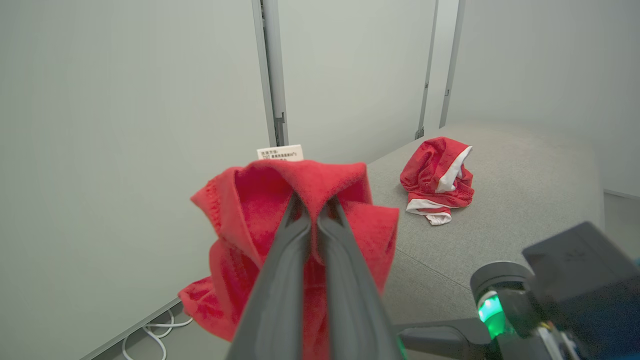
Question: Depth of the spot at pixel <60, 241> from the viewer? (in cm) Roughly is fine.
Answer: 44 cm

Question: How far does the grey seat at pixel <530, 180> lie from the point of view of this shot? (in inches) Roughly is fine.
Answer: 22 in

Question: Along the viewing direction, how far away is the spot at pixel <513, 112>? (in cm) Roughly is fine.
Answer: 112 cm

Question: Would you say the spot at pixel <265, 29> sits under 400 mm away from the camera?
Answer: No

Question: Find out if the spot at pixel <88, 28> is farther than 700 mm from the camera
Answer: No

